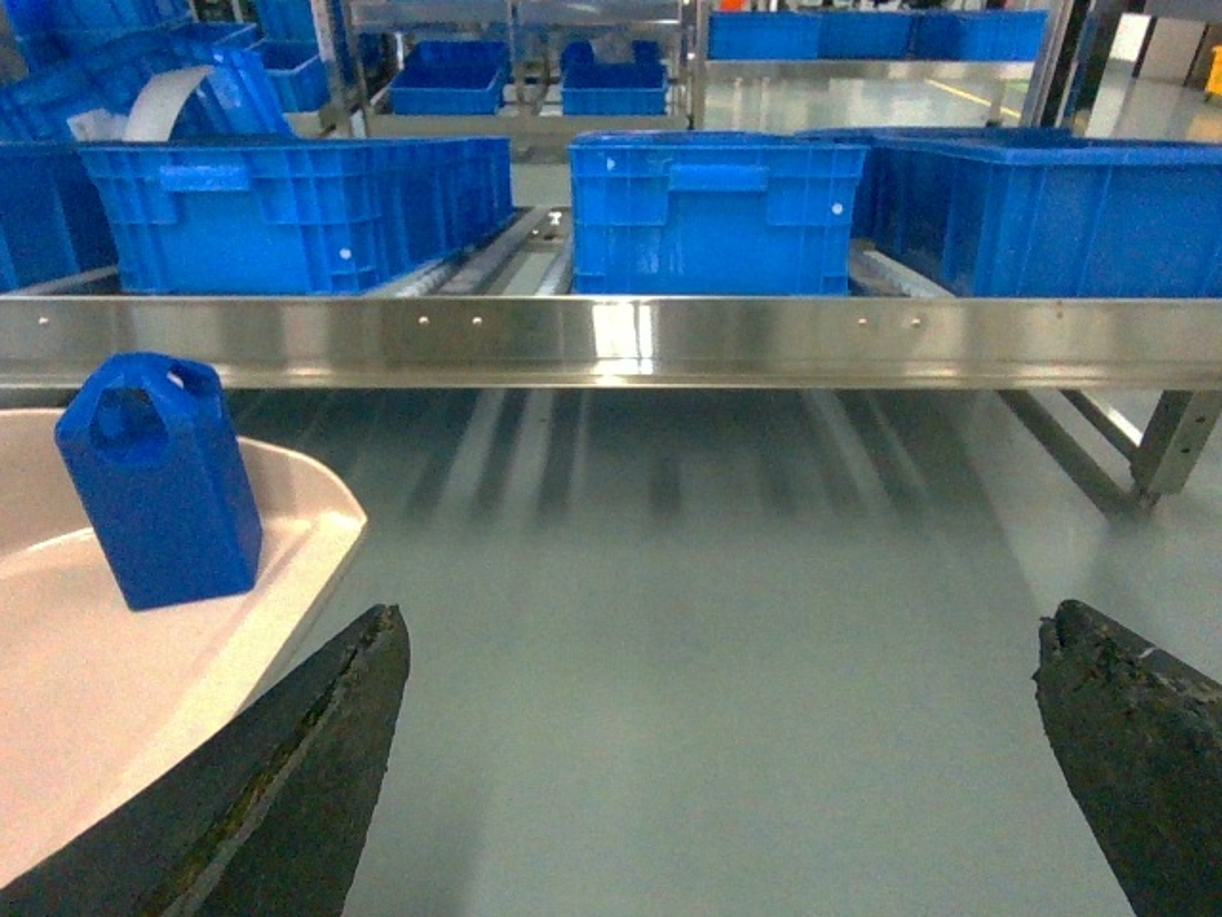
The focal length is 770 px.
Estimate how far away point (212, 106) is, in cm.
131.5
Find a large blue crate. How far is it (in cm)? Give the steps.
Pixel: (736, 214)
Opposite edges: (572, 211), (849, 215)
Size in pixels = √((849 - 572)² + (215 - 211)²) = 277 px
Physical size ≈ 29.8 cm
Distance from the camera = focal length × physical size / size in pixels = 770 × 29.8 / 277 = 82.8 cm
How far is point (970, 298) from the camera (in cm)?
77.3
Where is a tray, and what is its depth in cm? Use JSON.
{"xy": [111, 692], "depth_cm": 25.4}
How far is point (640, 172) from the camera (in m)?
0.803
